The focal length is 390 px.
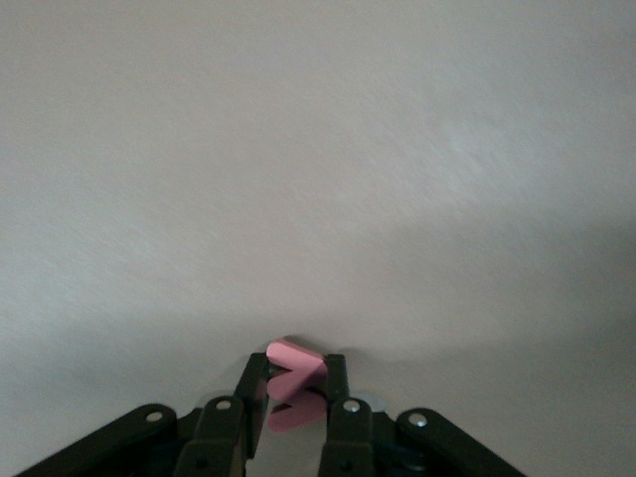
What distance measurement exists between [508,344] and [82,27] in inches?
9.17

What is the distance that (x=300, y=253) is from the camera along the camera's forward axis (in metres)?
0.165

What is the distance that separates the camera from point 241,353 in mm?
164

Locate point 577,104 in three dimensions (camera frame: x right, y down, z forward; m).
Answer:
(0.113, -0.060, 0.167)

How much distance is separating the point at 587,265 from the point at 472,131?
7.6 cm

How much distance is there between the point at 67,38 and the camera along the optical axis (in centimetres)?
17.1

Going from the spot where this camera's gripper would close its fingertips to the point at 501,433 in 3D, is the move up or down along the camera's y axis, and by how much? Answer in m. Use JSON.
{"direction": "down", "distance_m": 0.019}

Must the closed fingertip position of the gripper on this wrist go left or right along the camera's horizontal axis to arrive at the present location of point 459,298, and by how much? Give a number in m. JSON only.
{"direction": "right", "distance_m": 0.069}

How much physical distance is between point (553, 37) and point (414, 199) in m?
0.095

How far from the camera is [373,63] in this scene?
6.65 inches

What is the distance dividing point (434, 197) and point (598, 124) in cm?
7.9

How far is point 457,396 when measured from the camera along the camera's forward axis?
0.162 meters

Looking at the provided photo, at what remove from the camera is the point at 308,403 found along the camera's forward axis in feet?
0.482

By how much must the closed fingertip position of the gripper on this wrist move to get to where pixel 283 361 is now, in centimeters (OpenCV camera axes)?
(-0.4, -1.7, -1.7)

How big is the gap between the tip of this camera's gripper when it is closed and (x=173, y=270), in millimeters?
73

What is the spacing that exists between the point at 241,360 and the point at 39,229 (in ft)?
0.347

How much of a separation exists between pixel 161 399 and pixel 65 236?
0.083 meters

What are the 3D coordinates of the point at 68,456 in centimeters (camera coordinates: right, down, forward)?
(-6.1, 5.2, 9.3)

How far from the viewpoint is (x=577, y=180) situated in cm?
16.6

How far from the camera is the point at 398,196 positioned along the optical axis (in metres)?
0.166

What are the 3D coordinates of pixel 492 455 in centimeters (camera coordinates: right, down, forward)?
(4.3, 5.3, 9.5)

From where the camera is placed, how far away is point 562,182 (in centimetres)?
16.6
